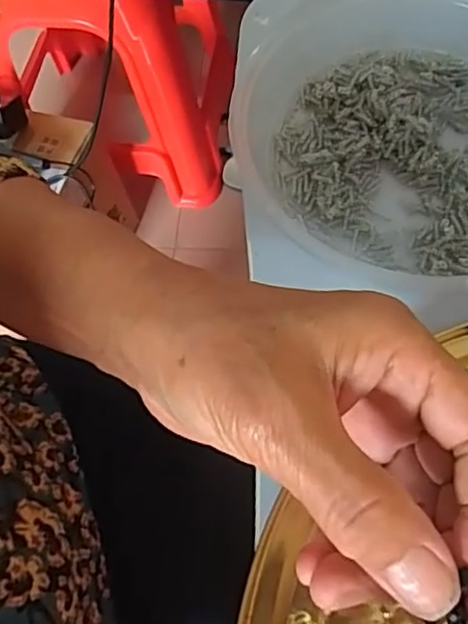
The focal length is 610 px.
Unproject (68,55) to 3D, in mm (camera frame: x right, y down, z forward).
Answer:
(-367, -571, 1282)

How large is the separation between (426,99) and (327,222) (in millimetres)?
100

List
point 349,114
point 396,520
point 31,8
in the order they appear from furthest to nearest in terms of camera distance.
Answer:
point 31,8
point 349,114
point 396,520

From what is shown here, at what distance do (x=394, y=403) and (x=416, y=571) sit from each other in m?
0.043

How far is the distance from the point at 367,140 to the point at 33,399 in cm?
25.3

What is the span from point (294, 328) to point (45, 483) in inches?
8.37

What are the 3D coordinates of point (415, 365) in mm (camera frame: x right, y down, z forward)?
(53, 14, 180)

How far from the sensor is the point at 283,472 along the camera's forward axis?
6.85 inches

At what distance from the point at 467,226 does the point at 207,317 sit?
7.02 inches

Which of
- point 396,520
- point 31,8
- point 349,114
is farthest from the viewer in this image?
point 31,8

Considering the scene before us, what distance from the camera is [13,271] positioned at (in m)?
0.256

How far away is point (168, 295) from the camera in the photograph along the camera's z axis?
0.202 m

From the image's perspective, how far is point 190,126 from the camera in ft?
3.290

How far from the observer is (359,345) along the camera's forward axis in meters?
0.182

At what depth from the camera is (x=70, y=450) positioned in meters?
0.377

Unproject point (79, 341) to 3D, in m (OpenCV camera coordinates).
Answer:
(-0.058, 0.009, 0.241)

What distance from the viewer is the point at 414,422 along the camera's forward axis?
193 mm

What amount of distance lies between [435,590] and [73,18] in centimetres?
84.2

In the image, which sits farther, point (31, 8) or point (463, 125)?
point (31, 8)

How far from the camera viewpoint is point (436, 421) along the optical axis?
184 millimetres

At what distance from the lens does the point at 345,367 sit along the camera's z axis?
0.183m

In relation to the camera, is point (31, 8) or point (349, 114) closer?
point (349, 114)
